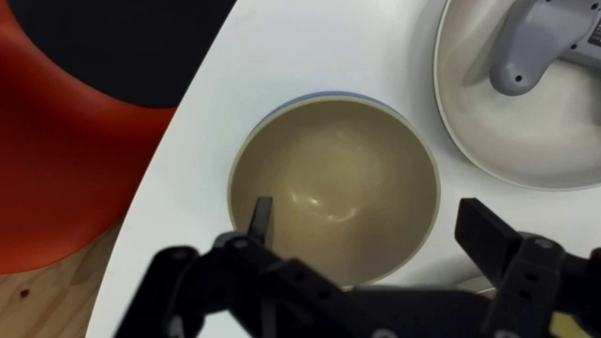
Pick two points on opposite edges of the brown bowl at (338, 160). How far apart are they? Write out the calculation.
Actual size: about 14.3 cm
Edge pixels: (248, 136), (430, 231)
Apparent size = sqrt((430 - 248)^2 + (231 - 136)^2) = 205 px
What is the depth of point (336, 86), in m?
0.304
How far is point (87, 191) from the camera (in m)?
0.462
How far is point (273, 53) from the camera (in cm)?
29.7
